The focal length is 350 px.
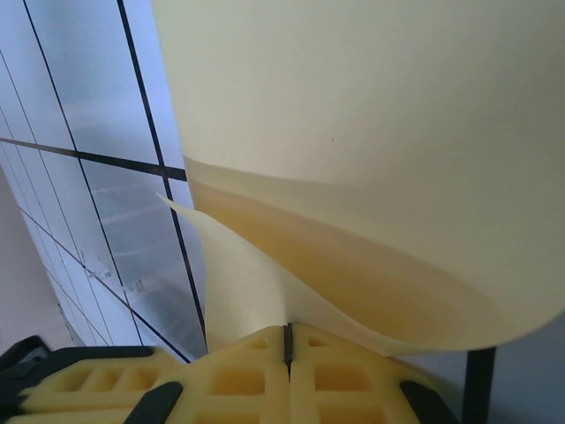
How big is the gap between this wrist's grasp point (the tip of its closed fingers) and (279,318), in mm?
7

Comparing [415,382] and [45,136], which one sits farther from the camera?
[45,136]

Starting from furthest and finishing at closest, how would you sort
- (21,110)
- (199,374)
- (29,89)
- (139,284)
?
(21,110) > (29,89) > (139,284) > (199,374)

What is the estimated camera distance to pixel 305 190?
7.2cm

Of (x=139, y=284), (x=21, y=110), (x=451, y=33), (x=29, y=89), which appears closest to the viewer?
(x=451, y=33)

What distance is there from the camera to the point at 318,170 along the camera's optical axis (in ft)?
0.224

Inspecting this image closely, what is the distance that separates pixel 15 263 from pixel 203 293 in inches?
22.26

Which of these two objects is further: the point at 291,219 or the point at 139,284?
the point at 139,284

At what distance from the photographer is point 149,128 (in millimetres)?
114

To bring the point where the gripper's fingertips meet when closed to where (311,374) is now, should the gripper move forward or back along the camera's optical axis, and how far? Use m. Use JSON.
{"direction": "back", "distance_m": 0.026}

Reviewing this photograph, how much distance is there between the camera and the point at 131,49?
0.105m

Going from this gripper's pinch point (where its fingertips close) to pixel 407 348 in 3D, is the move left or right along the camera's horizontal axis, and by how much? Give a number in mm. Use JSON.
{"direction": "right", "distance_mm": 22}

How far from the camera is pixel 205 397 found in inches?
2.37

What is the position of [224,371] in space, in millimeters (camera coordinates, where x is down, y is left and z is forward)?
(32, 12, 70)

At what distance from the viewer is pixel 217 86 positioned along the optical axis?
8.1 cm

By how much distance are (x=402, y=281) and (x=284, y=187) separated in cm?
3.1

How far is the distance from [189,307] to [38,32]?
146 millimetres

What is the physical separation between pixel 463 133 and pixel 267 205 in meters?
0.047

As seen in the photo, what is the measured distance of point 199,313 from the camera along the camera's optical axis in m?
0.140

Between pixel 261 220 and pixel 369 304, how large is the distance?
0.032 metres

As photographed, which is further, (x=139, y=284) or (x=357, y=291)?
(x=139, y=284)

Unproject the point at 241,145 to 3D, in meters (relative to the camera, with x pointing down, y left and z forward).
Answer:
(-0.017, 0.010, 0.083)

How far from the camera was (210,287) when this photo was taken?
0.122 metres

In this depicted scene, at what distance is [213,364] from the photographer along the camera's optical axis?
7.0 cm

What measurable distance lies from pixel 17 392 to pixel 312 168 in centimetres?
11.9

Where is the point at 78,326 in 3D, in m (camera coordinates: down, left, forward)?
(0.158, 0.292, 0.494)

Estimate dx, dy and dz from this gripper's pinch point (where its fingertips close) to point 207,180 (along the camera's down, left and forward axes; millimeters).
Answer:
(-44, 23, 6)
